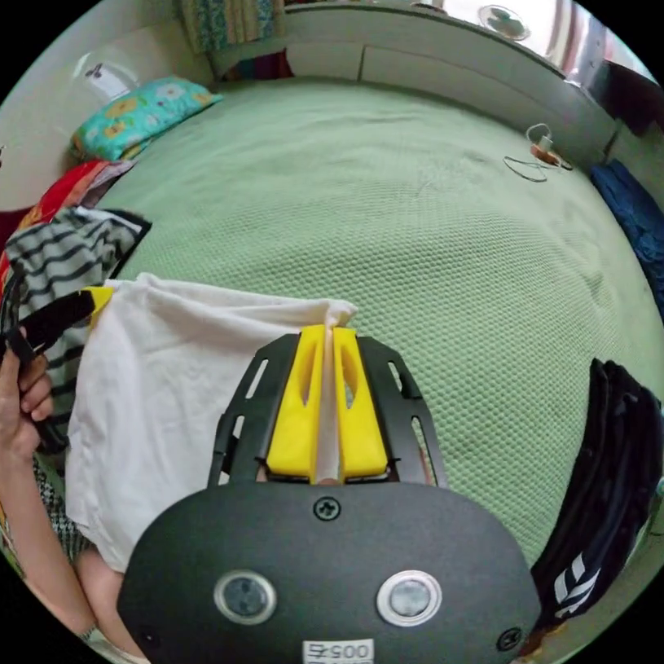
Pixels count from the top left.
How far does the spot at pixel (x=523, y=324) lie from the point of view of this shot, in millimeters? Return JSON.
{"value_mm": 189}

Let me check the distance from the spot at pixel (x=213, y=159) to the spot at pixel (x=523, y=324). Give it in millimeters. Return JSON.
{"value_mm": 543}

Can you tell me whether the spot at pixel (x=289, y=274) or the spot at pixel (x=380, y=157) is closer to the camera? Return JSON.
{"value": "spot at pixel (x=289, y=274)"}

